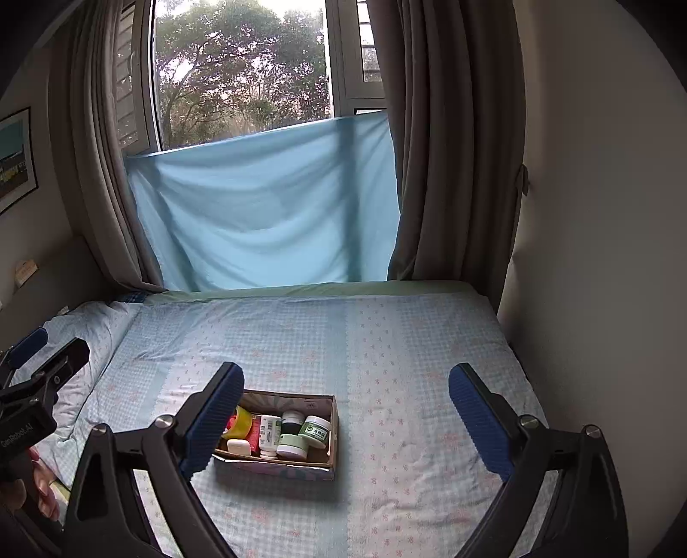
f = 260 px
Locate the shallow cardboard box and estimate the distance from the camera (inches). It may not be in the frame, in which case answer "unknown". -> [333, 429], 19.2in
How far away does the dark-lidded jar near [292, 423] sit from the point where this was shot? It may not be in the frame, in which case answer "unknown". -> Roughly 21.4in from the viewpoint.
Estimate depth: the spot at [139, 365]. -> Approximately 28.6in.
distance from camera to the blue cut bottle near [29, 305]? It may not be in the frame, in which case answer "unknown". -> unknown
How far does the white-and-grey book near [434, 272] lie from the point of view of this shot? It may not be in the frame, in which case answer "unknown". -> unknown
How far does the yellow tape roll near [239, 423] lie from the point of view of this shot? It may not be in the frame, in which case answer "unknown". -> Maybe 20.2in.
